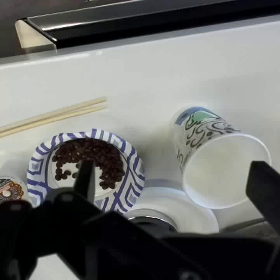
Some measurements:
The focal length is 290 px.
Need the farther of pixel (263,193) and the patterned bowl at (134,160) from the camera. The patterned bowl at (134,160) is further.
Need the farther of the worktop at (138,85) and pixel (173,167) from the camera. Pixel (173,167) is further.
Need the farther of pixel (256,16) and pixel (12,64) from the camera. Pixel (256,16) is further.
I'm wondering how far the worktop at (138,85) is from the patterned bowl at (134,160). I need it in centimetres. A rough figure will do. I'd say 9 cm.
